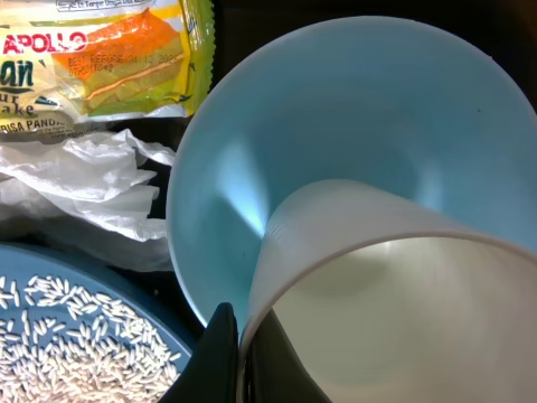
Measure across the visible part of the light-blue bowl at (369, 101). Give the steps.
True span ~ 11.5 cm
Opposite edges: (169, 199), (535, 116)
Apparent span = sqrt((535 - 169)**2 + (199 - 116)**2) = 375 px
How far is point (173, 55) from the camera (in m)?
0.14
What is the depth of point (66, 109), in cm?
14.6
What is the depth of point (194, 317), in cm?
16.9
